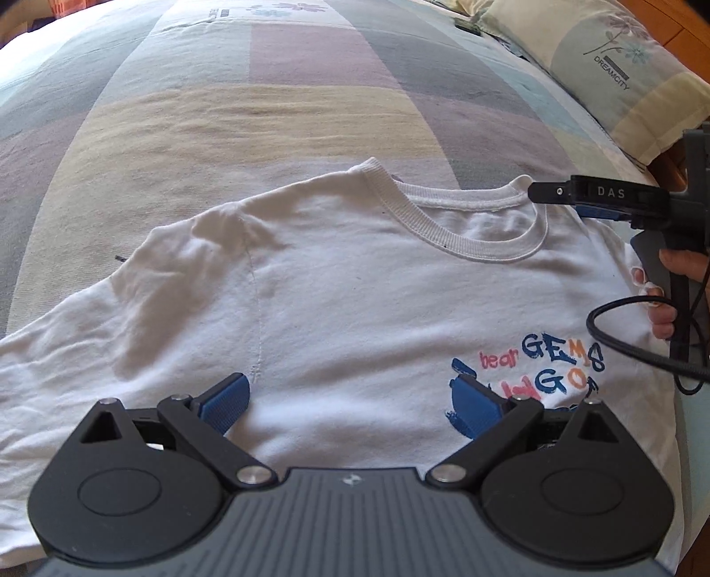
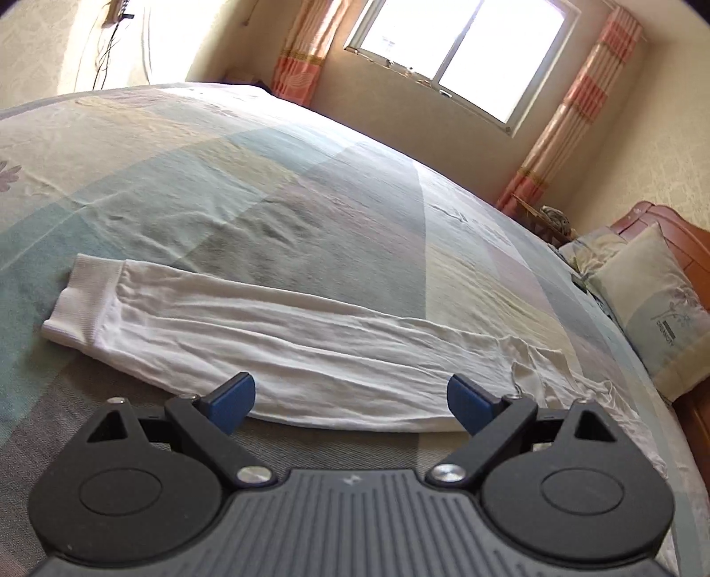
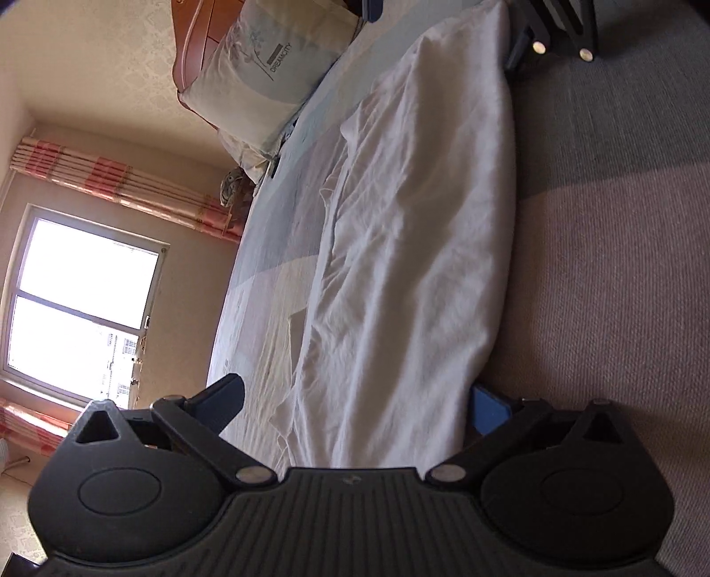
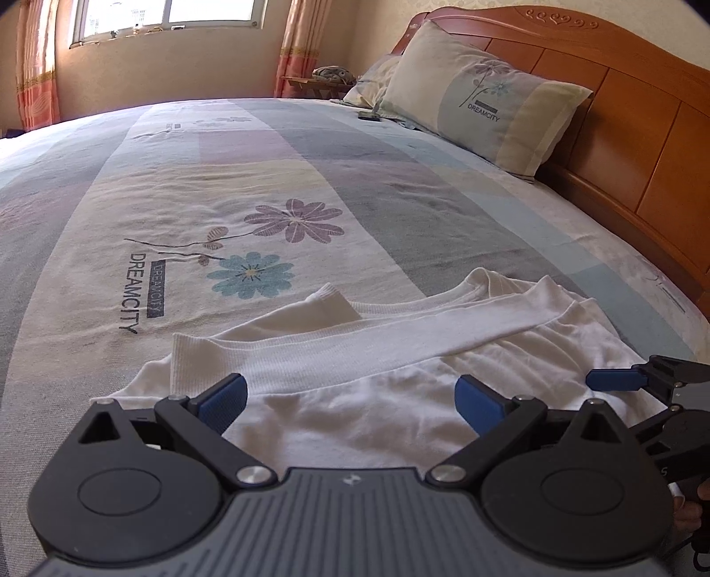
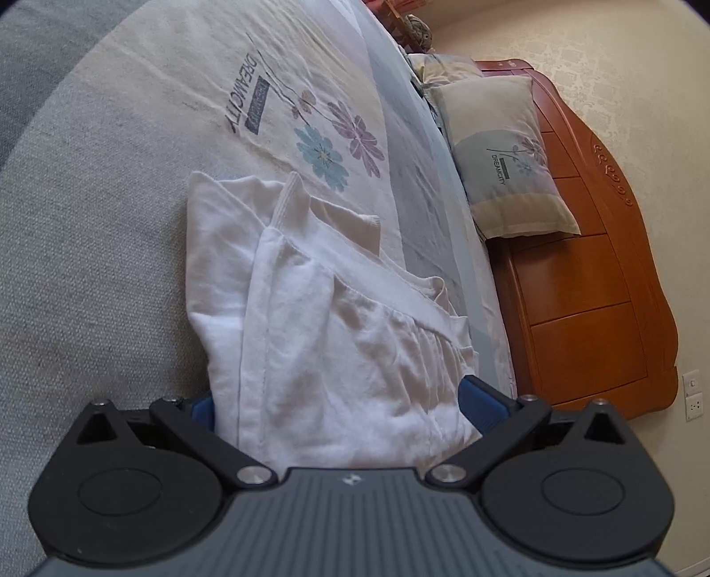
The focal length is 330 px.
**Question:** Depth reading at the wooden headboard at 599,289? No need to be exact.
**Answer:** 85 cm

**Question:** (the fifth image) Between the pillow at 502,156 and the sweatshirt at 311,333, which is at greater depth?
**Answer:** the pillow

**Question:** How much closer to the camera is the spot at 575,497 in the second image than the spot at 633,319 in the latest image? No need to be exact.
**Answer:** 73 cm

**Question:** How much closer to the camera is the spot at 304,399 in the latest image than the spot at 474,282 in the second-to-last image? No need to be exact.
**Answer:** 16 cm

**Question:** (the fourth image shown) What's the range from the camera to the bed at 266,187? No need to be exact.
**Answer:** 40 cm

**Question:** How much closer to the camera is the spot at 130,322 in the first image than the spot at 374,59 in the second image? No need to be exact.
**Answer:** 179 cm

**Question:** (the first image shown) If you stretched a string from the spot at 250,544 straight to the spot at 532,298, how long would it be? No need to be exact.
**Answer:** 23 cm

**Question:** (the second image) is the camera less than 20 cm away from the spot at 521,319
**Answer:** no

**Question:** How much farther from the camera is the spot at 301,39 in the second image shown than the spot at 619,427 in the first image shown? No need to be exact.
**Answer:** 169 cm

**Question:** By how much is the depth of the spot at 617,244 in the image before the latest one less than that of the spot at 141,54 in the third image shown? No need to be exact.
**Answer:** 47 cm

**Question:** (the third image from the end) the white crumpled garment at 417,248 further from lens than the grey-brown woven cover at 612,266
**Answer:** yes

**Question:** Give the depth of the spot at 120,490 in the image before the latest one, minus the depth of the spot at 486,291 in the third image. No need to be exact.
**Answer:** -9 cm

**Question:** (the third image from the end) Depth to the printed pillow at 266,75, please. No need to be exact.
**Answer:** 71 cm

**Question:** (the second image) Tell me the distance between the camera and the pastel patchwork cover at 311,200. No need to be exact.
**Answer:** 46 cm

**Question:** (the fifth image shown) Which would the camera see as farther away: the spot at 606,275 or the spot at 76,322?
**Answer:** the spot at 606,275

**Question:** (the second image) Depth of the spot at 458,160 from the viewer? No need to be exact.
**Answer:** 220 cm

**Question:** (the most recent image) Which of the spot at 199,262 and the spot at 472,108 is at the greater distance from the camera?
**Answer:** the spot at 472,108

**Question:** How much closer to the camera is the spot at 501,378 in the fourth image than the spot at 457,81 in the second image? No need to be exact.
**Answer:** 178 cm

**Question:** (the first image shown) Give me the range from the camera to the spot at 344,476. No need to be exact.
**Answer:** 6 cm

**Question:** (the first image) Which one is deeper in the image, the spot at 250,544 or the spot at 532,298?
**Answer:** the spot at 532,298

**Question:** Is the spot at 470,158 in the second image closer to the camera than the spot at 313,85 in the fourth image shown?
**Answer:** no

